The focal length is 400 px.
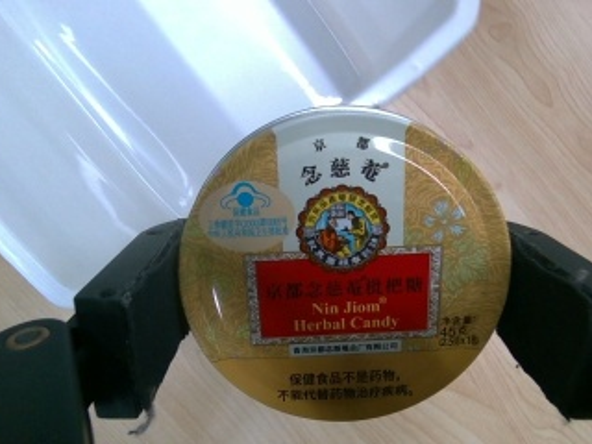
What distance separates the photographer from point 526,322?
0.079m

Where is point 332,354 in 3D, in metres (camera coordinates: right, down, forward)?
(0.007, 0.026, 0.078)

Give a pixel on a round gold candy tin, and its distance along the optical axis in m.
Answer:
(343,265), 0.074 m

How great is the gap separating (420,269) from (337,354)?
0.076 feet

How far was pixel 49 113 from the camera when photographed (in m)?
0.246

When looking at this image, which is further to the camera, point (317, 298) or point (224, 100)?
point (224, 100)

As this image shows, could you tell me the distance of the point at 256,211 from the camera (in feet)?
0.236

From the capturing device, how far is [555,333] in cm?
7.2

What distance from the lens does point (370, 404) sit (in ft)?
0.269

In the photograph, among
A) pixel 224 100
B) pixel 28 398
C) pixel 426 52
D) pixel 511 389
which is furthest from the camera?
pixel 511 389

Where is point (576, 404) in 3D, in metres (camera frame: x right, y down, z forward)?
(0.048, 0.032, 0.068)

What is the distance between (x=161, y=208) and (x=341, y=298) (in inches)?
8.01

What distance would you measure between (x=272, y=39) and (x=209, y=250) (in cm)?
20.5

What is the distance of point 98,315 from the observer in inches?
2.56

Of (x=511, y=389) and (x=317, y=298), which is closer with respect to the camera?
(x=317, y=298)

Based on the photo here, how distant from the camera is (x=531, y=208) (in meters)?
0.259

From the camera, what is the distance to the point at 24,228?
0.837 ft

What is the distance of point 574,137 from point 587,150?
1.2 cm
